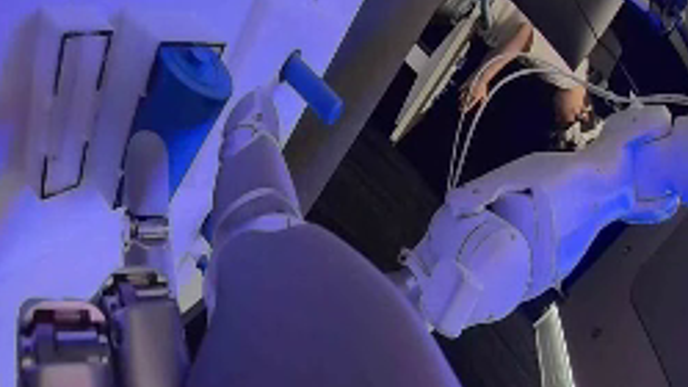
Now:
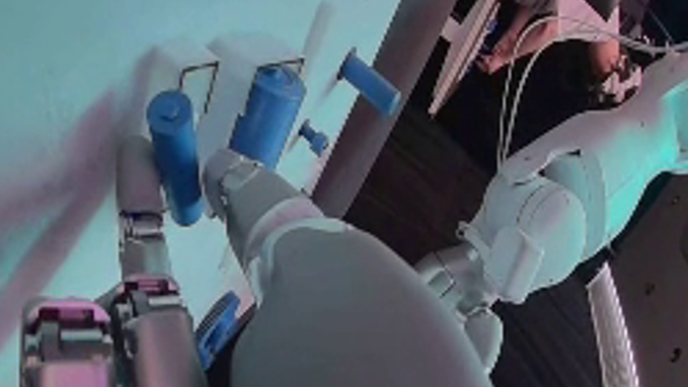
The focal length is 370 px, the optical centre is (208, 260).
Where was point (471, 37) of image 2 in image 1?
[438, 71]
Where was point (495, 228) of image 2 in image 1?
[437, 257]
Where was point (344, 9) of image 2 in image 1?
[287, 6]
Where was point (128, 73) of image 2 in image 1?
[11, 36]
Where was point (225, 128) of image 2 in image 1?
[127, 108]
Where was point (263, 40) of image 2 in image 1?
[180, 20]
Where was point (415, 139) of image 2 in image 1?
[374, 163]
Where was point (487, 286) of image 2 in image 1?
[423, 315]
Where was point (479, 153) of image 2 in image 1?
[435, 183]
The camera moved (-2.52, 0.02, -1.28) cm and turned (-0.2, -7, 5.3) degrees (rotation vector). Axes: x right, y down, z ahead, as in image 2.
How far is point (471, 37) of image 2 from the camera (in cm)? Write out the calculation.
Match in image 1: (438, 71)
Lens distortion: too large to triangulate
Depth by eye ≈ 116.9 cm
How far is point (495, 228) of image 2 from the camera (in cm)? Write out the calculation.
Match in image 1: (437, 257)
Lens distortion: too large to triangulate
Depth by eye ≈ 30.8 cm
